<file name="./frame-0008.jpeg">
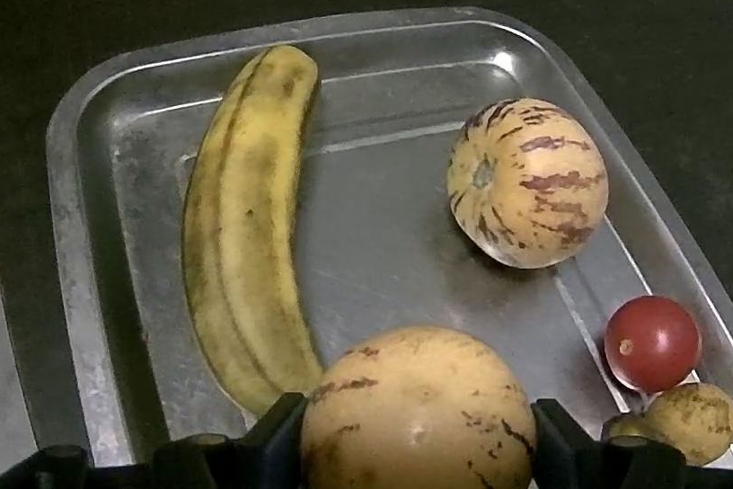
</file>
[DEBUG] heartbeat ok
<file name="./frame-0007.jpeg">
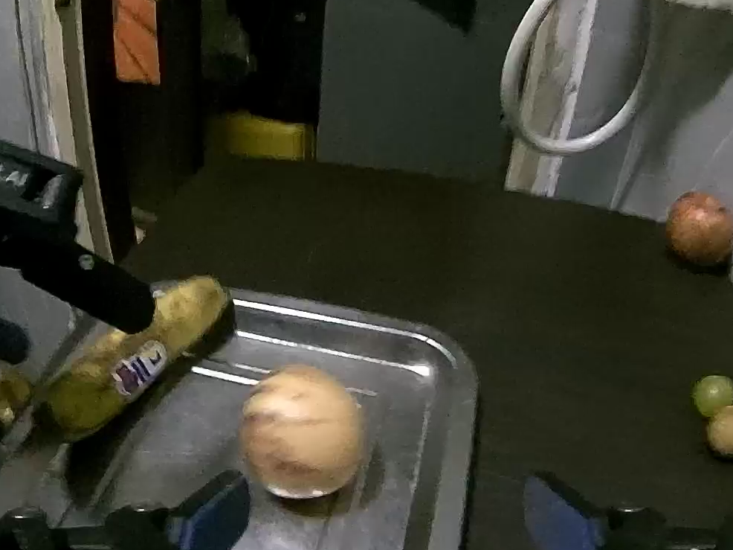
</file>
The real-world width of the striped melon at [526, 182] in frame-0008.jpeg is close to 5.2 cm.
